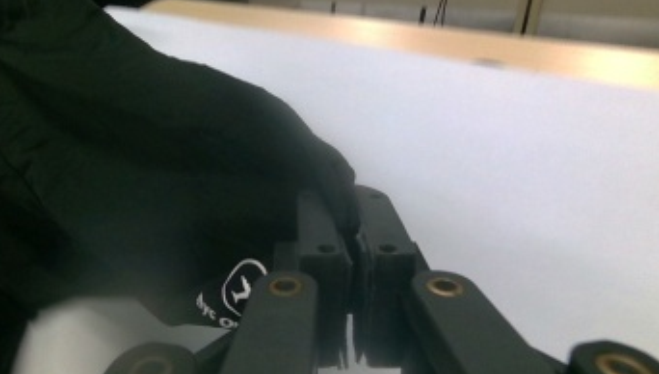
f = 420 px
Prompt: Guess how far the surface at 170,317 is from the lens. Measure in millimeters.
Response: 163

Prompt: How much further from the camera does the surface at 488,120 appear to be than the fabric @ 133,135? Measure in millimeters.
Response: 166

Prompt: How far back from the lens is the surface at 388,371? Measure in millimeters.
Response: 200

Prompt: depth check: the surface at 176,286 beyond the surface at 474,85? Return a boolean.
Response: False

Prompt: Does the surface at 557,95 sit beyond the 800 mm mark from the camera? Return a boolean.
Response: False

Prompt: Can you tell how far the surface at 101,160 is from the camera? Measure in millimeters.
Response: 166

